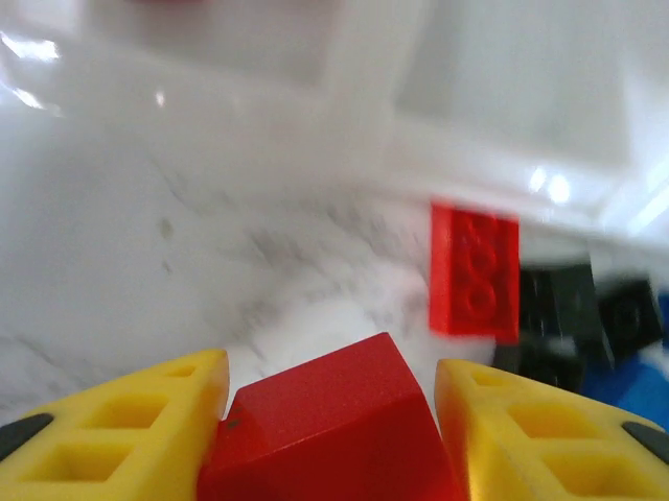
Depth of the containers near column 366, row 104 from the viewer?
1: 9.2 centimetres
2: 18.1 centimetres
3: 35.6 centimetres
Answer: 2
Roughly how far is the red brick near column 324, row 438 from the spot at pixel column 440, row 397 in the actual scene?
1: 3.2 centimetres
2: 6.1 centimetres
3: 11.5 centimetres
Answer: 1
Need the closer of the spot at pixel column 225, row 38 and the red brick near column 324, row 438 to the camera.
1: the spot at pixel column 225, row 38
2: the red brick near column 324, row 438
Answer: 2
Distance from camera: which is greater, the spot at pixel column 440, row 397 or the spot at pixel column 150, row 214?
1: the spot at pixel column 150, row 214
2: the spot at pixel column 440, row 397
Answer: 1
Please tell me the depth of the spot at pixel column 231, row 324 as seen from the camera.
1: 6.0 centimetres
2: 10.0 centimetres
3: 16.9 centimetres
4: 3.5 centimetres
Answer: 3
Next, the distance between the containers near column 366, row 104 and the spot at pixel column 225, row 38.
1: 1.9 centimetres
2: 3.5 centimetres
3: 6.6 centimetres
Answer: 3
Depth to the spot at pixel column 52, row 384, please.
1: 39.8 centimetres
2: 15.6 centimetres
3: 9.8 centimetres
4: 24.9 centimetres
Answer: 2
